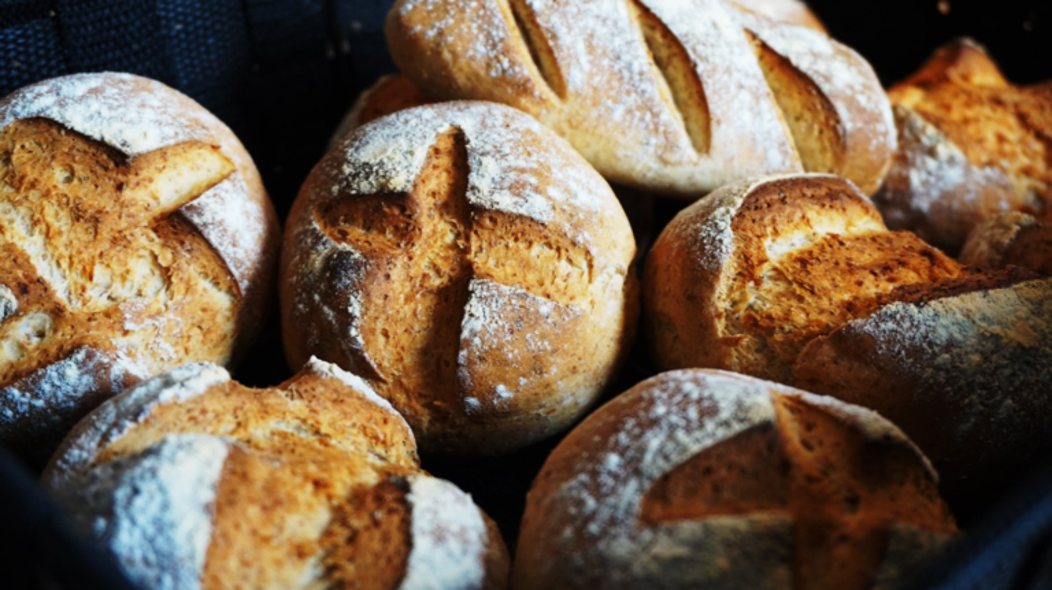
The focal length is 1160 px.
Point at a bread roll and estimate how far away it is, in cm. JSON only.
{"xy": [858, 322], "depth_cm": 31.7}
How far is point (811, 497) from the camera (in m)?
0.26
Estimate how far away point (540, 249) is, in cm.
33.4
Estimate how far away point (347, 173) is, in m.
0.35
